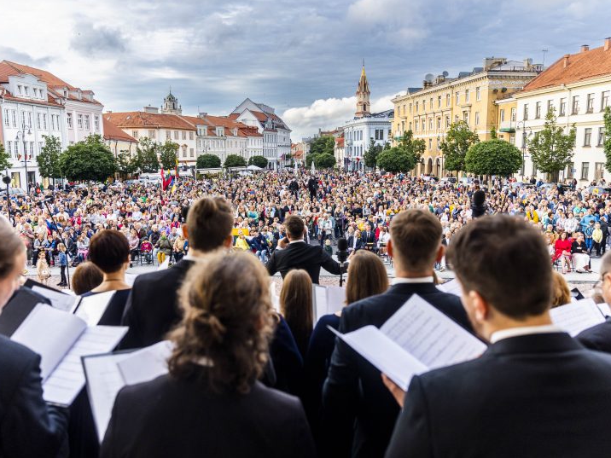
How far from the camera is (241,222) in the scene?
53.2 feet

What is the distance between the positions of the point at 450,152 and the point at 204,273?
5360 cm

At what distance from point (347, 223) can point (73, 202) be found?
43.0 ft

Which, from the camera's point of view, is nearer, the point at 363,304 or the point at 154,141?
the point at 363,304

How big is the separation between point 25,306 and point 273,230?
1322cm

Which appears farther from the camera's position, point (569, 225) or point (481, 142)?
point (481, 142)

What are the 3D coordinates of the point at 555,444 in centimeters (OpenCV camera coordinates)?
(71, 62, 140)

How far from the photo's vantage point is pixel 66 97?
176 feet

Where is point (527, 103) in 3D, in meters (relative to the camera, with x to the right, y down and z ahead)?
(21.83, -12.31, 48.73)

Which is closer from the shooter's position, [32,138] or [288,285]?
[288,285]

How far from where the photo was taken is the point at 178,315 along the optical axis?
2803 millimetres

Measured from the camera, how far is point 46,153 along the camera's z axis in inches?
1708

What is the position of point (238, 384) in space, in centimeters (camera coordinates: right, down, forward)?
(-21, 48, 150)

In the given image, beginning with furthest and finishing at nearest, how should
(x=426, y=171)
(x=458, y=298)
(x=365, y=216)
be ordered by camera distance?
(x=426, y=171) > (x=365, y=216) > (x=458, y=298)

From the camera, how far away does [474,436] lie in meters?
1.38

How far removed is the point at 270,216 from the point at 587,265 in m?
10.8

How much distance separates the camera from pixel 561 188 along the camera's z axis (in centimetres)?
2833

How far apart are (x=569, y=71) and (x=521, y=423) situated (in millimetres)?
51201

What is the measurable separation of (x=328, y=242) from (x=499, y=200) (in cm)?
1044

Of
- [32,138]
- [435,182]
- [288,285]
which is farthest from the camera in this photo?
[32,138]

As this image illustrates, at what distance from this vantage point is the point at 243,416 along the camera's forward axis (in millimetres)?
1515

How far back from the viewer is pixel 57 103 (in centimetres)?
5153

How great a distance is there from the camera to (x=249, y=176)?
5633 cm
